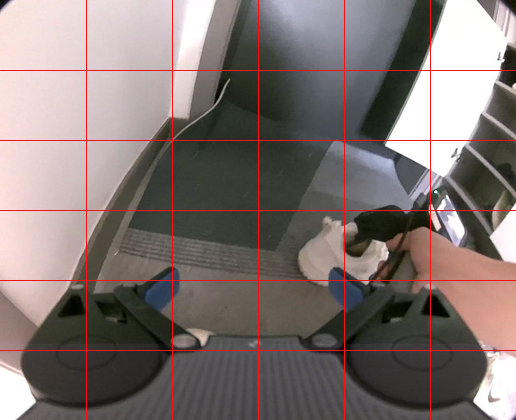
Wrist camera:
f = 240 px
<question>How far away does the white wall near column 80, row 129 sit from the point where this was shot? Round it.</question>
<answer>0.23m</answer>
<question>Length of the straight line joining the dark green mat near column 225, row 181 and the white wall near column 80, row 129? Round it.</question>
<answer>0.39m</answer>
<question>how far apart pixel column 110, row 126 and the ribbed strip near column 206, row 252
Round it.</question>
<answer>0.28m</answer>
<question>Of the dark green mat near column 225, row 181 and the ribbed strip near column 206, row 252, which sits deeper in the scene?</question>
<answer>The dark green mat</answer>
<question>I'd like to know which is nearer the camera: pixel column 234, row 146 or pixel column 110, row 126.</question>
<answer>Pixel column 110, row 126</answer>
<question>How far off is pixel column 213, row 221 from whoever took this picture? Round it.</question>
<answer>0.48m</answer>
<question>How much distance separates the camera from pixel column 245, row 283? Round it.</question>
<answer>0.40m</answer>
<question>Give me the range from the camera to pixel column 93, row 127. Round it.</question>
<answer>0.26m</answer>
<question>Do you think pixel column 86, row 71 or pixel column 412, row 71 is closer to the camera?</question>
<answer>Pixel column 86, row 71</answer>
